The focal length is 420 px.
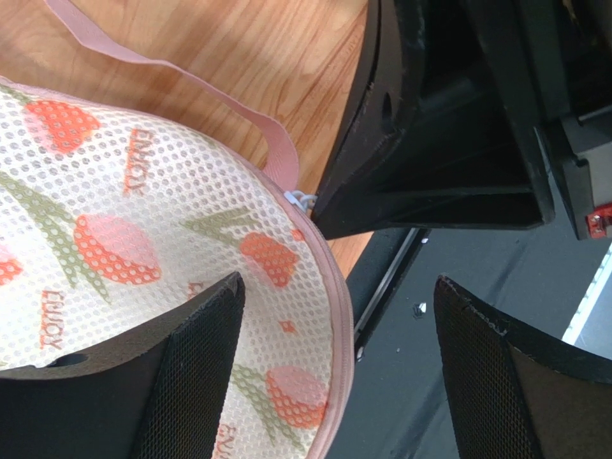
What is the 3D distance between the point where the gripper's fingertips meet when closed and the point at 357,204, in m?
0.033

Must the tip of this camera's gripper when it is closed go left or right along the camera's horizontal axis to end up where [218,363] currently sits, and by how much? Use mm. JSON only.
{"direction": "left", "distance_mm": 37}

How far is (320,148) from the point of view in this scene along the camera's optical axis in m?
0.213

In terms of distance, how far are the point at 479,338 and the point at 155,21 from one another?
7.49 inches

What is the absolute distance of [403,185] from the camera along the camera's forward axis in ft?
0.397

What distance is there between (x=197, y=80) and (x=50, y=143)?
0.081 meters

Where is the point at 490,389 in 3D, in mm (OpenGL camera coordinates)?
(42, -37, -91)

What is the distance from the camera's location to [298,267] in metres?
0.143

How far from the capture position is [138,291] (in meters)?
0.149

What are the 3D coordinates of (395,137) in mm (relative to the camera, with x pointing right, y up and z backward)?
(20, 20, -88)

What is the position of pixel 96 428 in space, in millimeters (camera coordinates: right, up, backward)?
(-31, -30, -64)

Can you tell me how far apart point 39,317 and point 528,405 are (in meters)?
0.151

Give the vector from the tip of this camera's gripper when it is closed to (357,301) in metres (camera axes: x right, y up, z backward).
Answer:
(0.017, -0.019, -0.077)

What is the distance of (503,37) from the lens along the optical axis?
0.194 feet

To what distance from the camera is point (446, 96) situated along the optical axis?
0.249 ft

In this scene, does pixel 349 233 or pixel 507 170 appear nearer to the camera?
pixel 507 170

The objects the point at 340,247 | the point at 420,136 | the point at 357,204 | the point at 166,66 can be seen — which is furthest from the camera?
the point at 340,247

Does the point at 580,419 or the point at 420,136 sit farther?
the point at 420,136

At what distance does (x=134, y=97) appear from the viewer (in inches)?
7.64

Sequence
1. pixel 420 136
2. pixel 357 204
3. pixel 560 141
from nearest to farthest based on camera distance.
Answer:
pixel 560 141
pixel 420 136
pixel 357 204

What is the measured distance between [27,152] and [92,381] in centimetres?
10.1

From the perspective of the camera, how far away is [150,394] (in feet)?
0.265

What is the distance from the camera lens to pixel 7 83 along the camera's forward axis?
0.447 feet

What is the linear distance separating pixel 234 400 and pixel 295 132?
4.99 inches

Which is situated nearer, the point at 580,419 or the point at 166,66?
the point at 580,419

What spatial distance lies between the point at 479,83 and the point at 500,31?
0.66 inches

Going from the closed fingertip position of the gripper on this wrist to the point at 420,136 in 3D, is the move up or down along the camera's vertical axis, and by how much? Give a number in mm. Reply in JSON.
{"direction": "up", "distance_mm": 44}
